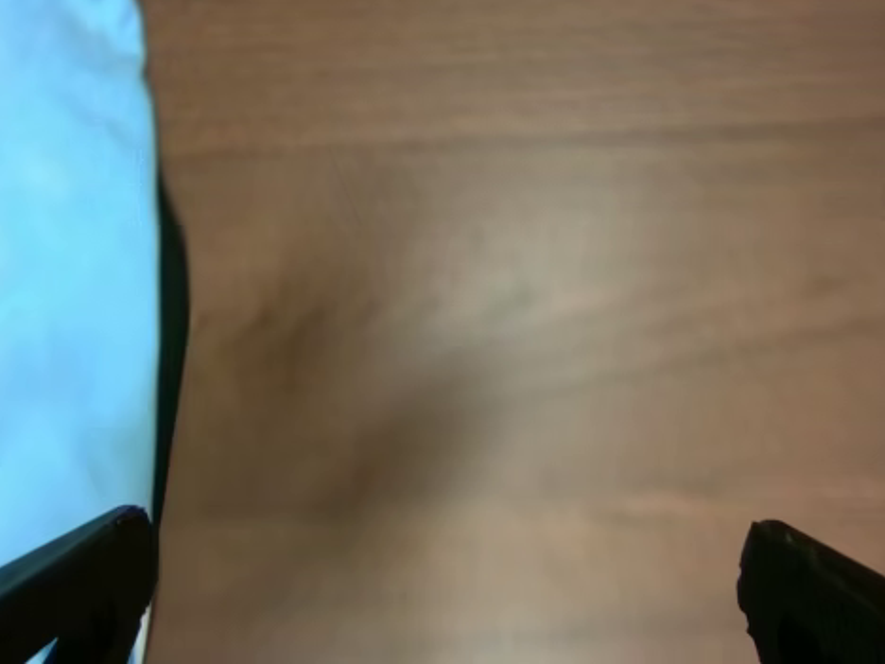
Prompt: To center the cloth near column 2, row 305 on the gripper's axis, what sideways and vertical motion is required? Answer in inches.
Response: It's 9.2 in left and 2.3 in down.

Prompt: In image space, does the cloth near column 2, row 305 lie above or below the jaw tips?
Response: The cloth near column 2, row 305 appears above the jaw tips in the picture.

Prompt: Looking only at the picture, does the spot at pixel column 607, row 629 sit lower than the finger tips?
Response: Yes.

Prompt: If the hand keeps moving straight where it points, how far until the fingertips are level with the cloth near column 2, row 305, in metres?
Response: Approximately 0.217 m.

